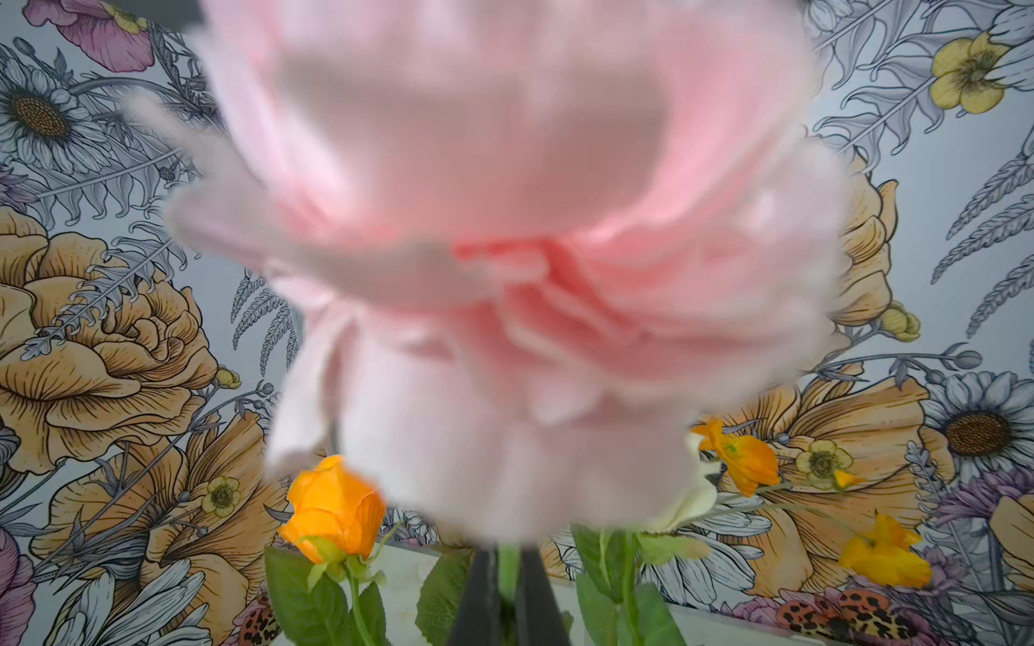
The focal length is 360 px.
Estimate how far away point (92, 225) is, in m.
0.47
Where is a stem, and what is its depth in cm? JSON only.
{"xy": [353, 582], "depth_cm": 20.9}
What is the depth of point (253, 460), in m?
0.64
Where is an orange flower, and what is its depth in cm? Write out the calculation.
Location: (339, 507)
Endpoints: (294, 481), (370, 552)
Span in the image = √((370 - 294)² + (552 - 481)²) = 104 px
True span ≈ 6.1 cm
Depth = focal length · true span / span in the image = 360 · 6.1 / 104 = 21.1 cm
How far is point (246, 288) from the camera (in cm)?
63.7
